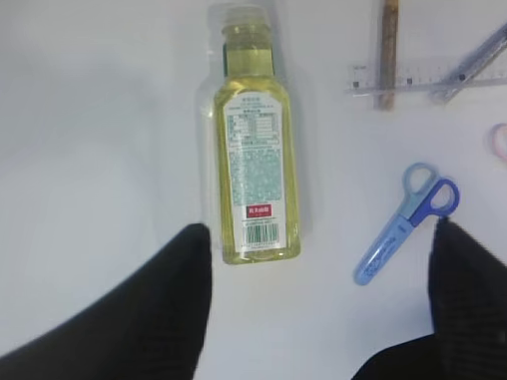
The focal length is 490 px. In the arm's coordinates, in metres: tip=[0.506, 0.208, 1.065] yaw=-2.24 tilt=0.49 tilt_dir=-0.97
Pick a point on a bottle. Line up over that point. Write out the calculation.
Bottle: pixel (253, 163)
Where the gripper would land: (266, 203)
Gap right in the image ≈ -0.010 m
Gap up in the image ≈ 0.029 m
Image right, in the arm's axes = (cos(yaw), sin(yaw)) = (cos(-2.24), sin(-2.24)) = (-0.620, -0.784)
Image up, in the arm's axes = (-sin(yaw), cos(yaw)) = (0.784, -0.620)
Move = gap right * image right + gap up * image up = -0.010 * (-0.620, -0.784) + 0.029 * (0.784, -0.620) = (0.029, -0.010) m
Goal = tip + move = (0.506, 0.208) + (0.029, -0.010) = (0.535, 0.198) m
Length of the move = sqrt(0.029^2 + (-0.010)^2) = 0.031 m
Already lined up (within 0.02 m)? 0.031 >= 0.02, so no
